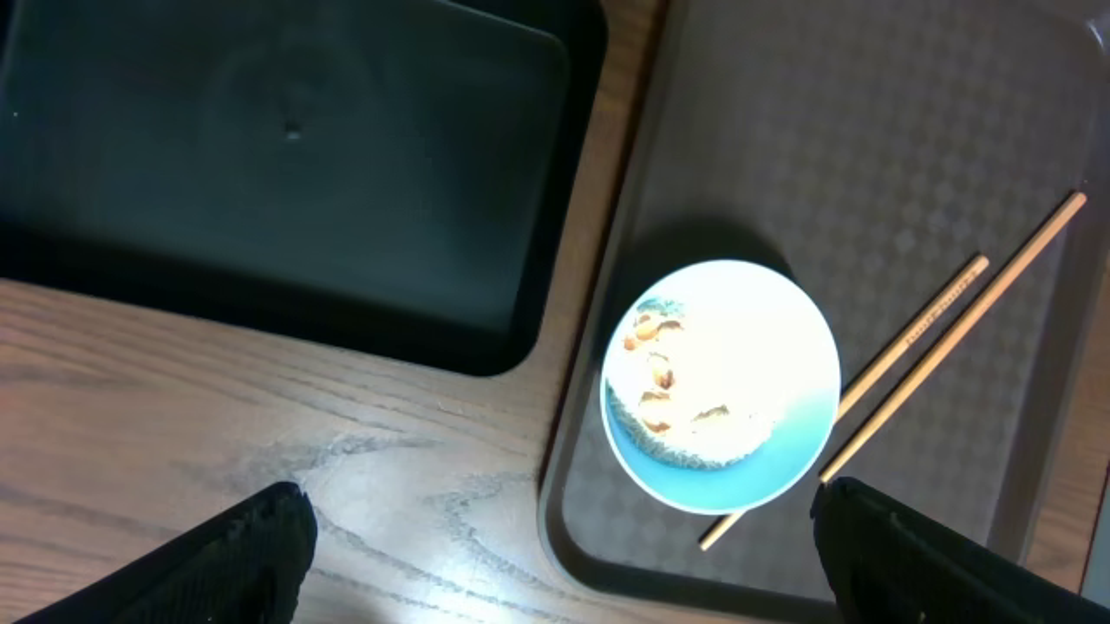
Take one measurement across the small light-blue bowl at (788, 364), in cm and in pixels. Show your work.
Physical size ≈ 12.1 cm
Opposite edges: (631, 476), (809, 298)
Size in pixels = √((809 − 631)² + (476 − 298)²) = 252 px
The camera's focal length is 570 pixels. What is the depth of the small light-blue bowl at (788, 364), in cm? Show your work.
Depth = focal length × physical size / size in pixels = 570 × 12.1 / 252 = 27.4 cm
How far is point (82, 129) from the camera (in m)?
0.256
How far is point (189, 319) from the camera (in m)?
0.269
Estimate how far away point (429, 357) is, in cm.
28.5
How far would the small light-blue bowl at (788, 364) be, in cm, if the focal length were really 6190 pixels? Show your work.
Depth = focal length × physical size / size in pixels = 6190 × 12.1 / 252 = 297.2 cm
